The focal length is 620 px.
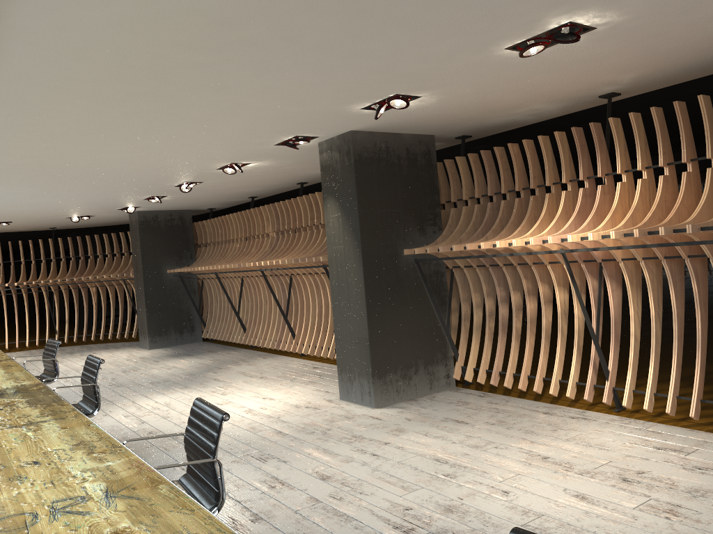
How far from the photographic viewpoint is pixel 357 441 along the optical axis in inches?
201

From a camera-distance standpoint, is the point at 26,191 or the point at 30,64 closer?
the point at 30,64

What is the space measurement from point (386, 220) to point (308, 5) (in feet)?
11.3

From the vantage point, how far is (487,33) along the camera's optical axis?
363 cm

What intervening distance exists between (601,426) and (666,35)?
2.95m

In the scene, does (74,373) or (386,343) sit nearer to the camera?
(386,343)

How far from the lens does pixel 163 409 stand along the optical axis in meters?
6.86

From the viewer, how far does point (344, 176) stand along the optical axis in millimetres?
6278

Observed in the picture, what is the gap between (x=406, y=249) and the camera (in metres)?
6.46

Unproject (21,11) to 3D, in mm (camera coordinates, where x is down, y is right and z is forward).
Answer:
(-1118, -1529, 2815)

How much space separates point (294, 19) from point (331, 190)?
132 inches

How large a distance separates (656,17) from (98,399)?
191 inches

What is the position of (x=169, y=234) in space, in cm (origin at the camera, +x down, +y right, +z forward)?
(-45, -383, 1264)

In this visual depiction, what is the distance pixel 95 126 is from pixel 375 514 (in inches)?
148

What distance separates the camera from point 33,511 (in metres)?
2.13

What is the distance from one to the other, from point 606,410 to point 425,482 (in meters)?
2.21

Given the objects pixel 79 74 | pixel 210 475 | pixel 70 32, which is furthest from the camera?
pixel 79 74

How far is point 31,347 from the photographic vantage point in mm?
14753

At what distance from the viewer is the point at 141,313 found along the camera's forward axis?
1253 cm

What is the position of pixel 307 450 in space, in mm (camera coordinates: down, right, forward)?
(1565, -396, 4979)

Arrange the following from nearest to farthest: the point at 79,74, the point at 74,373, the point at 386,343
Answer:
1. the point at 79,74
2. the point at 386,343
3. the point at 74,373

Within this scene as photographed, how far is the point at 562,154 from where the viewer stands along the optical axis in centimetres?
565

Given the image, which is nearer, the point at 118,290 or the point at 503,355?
the point at 503,355
